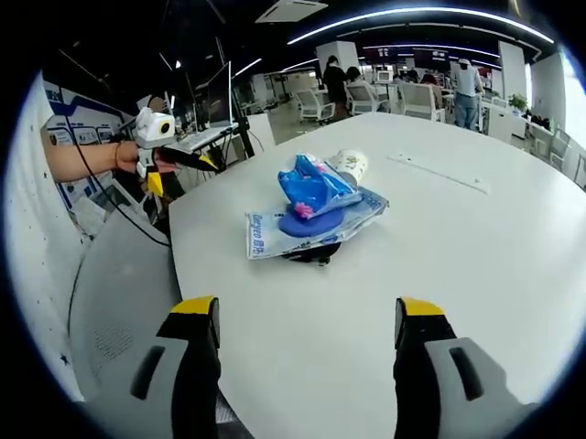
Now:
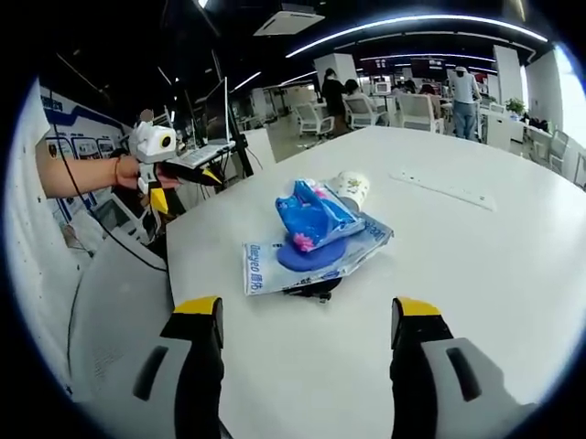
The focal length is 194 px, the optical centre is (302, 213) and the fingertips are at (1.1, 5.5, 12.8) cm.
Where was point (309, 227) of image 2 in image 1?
[310, 197]
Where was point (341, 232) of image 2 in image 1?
[339, 201]
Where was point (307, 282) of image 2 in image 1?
[306, 246]
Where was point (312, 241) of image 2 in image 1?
[312, 209]
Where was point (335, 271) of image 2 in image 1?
[334, 235]
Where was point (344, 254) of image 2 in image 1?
[342, 222]
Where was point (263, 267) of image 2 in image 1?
[265, 234]
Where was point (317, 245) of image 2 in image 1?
[317, 212]
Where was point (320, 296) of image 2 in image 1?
[320, 260]
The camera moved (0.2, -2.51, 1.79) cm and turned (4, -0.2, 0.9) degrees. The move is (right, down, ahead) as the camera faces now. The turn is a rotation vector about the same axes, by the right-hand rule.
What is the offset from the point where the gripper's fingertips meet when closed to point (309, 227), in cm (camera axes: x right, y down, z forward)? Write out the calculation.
Same point in image 1: (310, 197)
Lens distortion: small
Without the rotation = (310, 197) rotated by (-4, 0.2, -0.9) degrees = (311, 210)
Shift in y = 210 - 227 = -17 px
Pixels from centre = 210 - 213 = -3 px
Depth = (focal length × move down - pixels from centre × move ahead) / shift = (194 × (-2.51) - (-3) × 1.79) / (-17) = (-486.94 - (-5.37)) / (-17) = -481.57 / (-17) = 28.3 cm
Right of the camera = (x - centre x) × depth / focal length = (309 - 302) × 28.3 / 194 = 1.0 cm
Down from the camera = (y - centre y) × depth / focal length = (227 - 213) × 28.3 / 194 = 2.0 cm
Offset = (right, down, depth) - fingertips = (1.0, 2.0, 28.3) - (1.1, 5.5, 12.8) = (-0.1, -3.5, 15.5) cm
Is that point where the fingertips would close? no
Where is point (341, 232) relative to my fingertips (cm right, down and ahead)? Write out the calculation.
Same point in image 1: (339, 201)
Lens distortion: small
Without the rotation = (339, 201) rotated by (-4, 0.2, -0.9) degrees = (340, 214)
Shift in y = 214 - 232 = -18 px
Pixels from centre = 214 - 213 = 1 px
Depth = (focal length × move down - pixels from centre × move ahead) / shift = (194 × (-2.51) - 1 × 1.79) / (-18) = (-486.94 - 1.79) / (-18) = -488.73 / (-18) = 27.2 cm
Right of the camera ≈ 5.6 cm
Down from the camera ≈ 2.8 cm
Offset = (right, down, depth) - fingertips = (5.6, 2.8, 27.2) - (1.1, 5.5, 12.8) = (4.5, -2.7, 14.4) cm
Is that point where the fingertips would close? no
